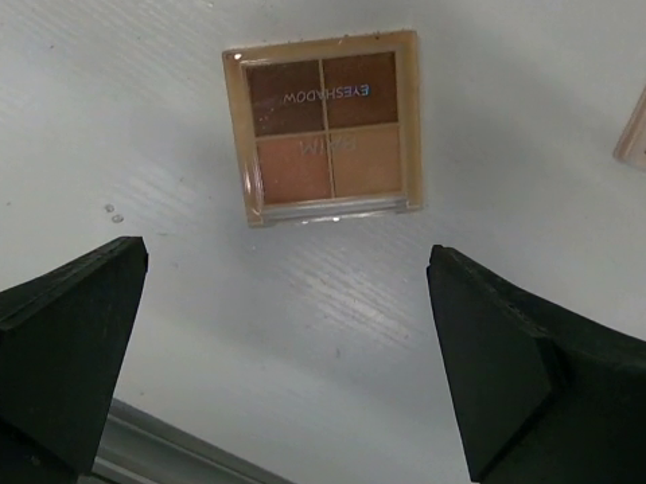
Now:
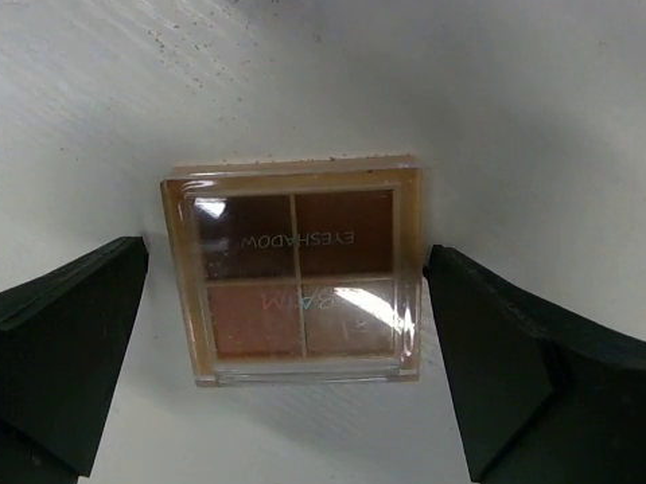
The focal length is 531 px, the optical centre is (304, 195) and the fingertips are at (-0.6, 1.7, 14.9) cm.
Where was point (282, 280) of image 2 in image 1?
[314, 131]
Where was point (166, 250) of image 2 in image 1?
[225, 112]
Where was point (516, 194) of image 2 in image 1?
[485, 55]
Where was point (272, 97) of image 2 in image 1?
out of view
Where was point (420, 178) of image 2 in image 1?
[415, 39]
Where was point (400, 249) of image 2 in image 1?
[402, 100]
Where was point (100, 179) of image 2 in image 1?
[172, 59]
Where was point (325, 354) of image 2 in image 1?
[348, 193]
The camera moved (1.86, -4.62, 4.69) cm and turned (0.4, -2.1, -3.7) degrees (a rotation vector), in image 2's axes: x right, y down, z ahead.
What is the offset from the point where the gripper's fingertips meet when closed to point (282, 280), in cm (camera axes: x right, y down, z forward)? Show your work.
Same point in image 1: (314, 131)
Lens distortion: small
Without the rotation = (314, 131) rotated by (-0.4, 2.1, 3.7) degrees = (337, 136)
Shift in y = 136 − 280 = -144 px
Pixels from centre = 136 − 195 = -59 px
Depth = (focal length × move down − pixels from centre × move ahead) / shift = (531 × (-4.62) − (-59) × 4.69) / (-144) = (-2453.22 − (-276.71)) / (-144) = -2176.51 / (-144) = 15.1 cm
Right of the camera = (x − centre x) × depth / focal length = (282 − 304) × 15.1 / 531 = -0.6 cm
Down from the camera = (y − centre y) × depth / focal length = (280 − 195) × 15.1 / 531 = 2.4 cm
Offset = (right, down, depth) − fingertips = (-0.6, 2.4, 15.1) − (-0.6, 1.7, 14.9) = (0.0, 0.7, 0.2) cm
If I closed now, would that point be between the fingertips? yes
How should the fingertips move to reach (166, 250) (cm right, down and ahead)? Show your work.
Same point in image 1: (225, 112)
Lens distortion: small
Without the rotation = (225, 112) rotated by (-0.4, 2.1, 3.7) degrees = (250, 112)
Shift in y = 112 − 250 = -138 px
Pixels from centre = 112 − 195 = -83 px
Depth = (focal length × move down − pixels from centre × move ahead) / shift = (531 × (-4.62) − (-83) × 4.69) / (-138) = (-2453.22 − (-389.27)) / (-138) = -2063.95 / (-138) = 15.0 cm
Right of the camera = (x − centre x) × depth / focal length = (166 − 304) × 15.0 / 531 = -3.9 cm
Down from the camera = (y − centre y) × depth / focal length = (250 − 195) × 15.0 / 531 = 1.6 cm
Offset = (right, down, depth) − fingertips = (-3.9, 1.6, 15.0) − (-0.6, 1.7, 14.9) = (-3.3, -0.1, 0.1) cm
If I closed now, would that point be between the fingertips? maybe
